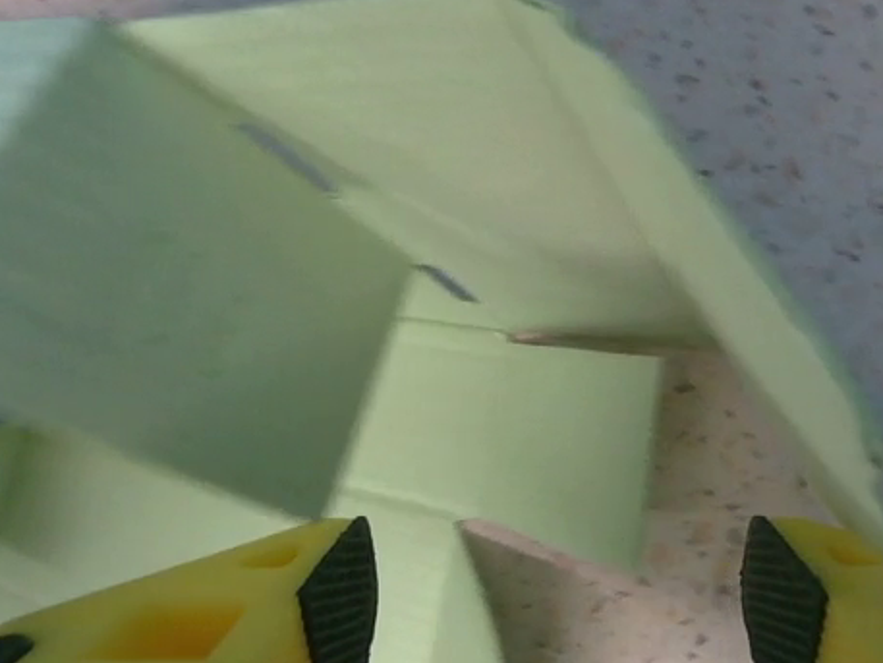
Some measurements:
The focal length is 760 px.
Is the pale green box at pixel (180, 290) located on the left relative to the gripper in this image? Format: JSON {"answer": true}
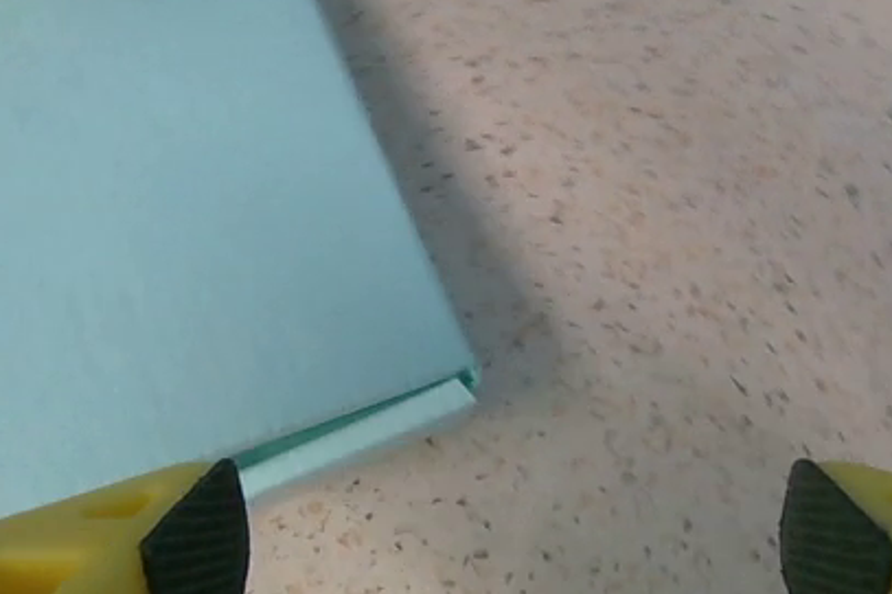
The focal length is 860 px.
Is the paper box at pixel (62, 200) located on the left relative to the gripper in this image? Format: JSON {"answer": true}
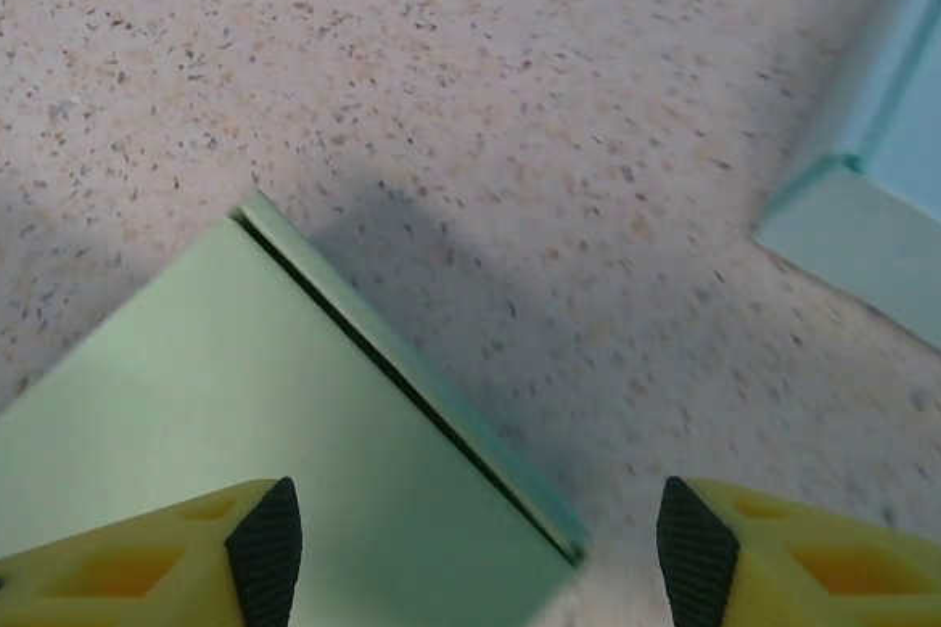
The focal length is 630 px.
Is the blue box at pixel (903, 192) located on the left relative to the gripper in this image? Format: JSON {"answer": false}
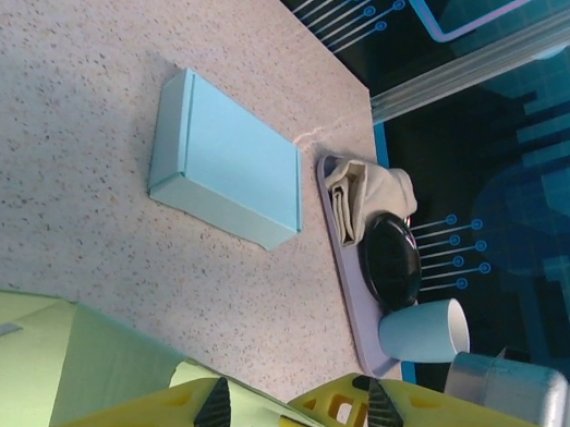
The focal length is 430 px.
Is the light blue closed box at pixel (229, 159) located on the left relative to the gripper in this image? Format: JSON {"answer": true}
